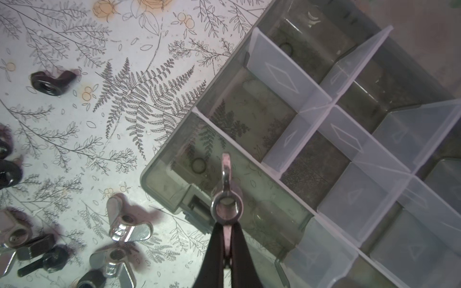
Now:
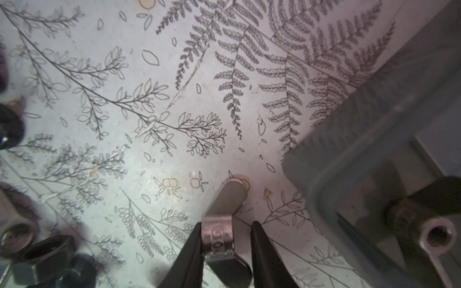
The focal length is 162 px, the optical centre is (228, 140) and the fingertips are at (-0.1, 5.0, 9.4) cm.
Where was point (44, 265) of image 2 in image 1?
[35, 248]
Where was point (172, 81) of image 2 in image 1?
[104, 134]
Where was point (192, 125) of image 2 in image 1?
[117, 156]
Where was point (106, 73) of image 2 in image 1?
[68, 136]
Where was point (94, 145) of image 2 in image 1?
[63, 176]
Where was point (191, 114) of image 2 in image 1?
[116, 150]
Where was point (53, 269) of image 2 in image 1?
[41, 251]
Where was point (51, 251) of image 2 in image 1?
[39, 240]
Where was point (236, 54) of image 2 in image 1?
[136, 116]
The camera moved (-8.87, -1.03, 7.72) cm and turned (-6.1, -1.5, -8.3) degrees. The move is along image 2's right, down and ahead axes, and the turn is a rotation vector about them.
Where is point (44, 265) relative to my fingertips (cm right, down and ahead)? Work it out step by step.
Match in image 1: (35, 248)
Lens distortion: small
Without the rotation = (35, 248) rotated by (6.1, 1.5, 8.3) degrees = (43, 196)
Parallax in y = 196 - 265 = -69 px
Pixels from centre = 196 - 140 = 56 px
Depth = (focal length * move down - pixels from centre * move ahead) / parallax = (162 * (-1.03) - 56 * 7.72) / (-69) = (-166.86 - 432.32) / (-69) = -599.18 / (-69) = 8.7 cm
Right of the camera ~ -9.9 cm
Down from the camera ~ 6.3 cm
From the fingertips = (right, down, depth) - fingertips = (-9.9, 6.3, 8.7) - (-0.1, 5.0, 9.4) = (-9.8, 1.3, -0.7) cm
Is that point where the fingertips would close? no
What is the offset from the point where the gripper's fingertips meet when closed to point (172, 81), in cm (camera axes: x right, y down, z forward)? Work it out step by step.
Match in image 1: (104, 134)
Lens distortion: small
Without the rotation = (104, 134) rotated by (6.1, 1.5, 8.3) degrees = (112, 99)
Parallax in x = 112 - 172 = -60 px
Pixels from centre = 112 - 228 = -116 px
Depth = (focal length * move right - pixels from centre * move ahead) / parallax = (162 * (-8.87) - (-116) * 7.72) / (-60) = (-1436.94 - (-895.52)) / (-60) = -541.42 / (-60) = 9.0 cm
Right of the camera ~ -3.1 cm
Down from the camera ~ -3.1 cm
From the fingertips = (right, down, depth) - fingertips = (-3.1, -3.1, 9.0) - (-0.1, 5.0, 9.4) = (-3.0, -8.1, -0.4) cm
Is that point where the fingertips would close? no
